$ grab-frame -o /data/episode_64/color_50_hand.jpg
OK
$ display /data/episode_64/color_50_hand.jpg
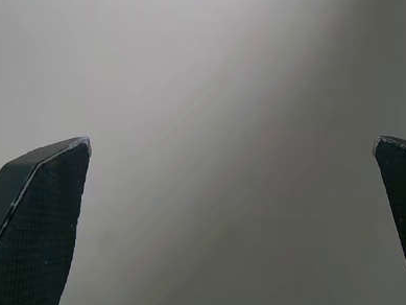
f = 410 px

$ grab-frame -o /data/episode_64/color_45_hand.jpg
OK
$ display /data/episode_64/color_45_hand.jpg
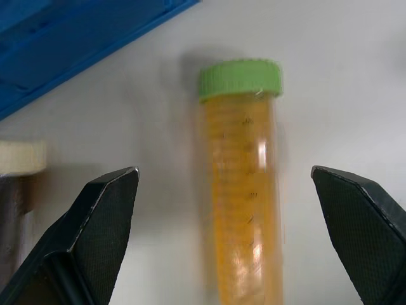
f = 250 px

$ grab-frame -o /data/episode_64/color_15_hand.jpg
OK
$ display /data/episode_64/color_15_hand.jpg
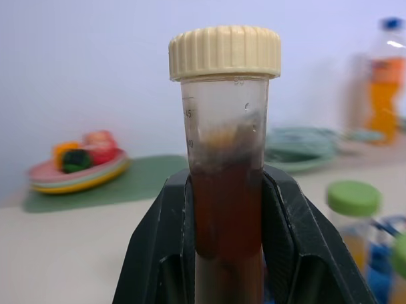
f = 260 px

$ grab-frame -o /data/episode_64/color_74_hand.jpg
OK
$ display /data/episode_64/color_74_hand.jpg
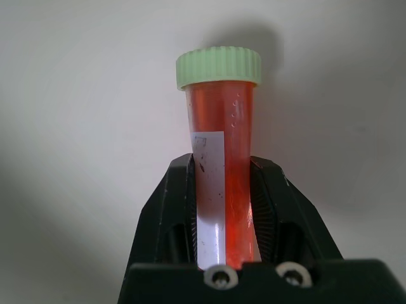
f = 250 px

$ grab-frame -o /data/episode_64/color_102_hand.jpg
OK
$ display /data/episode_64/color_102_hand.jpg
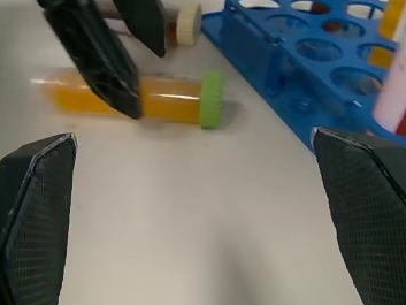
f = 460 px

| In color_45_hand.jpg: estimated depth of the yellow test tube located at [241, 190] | 0.103 m |
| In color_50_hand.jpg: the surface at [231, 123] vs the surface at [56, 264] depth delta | 0.075 m |
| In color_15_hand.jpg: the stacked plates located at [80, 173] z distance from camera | 0.479 m |
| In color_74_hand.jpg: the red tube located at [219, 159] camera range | 0.087 m |
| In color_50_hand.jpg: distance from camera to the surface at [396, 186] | 0.094 m |
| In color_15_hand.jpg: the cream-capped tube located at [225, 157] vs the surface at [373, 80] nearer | the cream-capped tube located at [225, 157] |
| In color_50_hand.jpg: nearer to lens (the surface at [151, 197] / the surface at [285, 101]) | the surface at [151, 197] |
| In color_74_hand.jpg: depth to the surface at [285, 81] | 0.104 m |
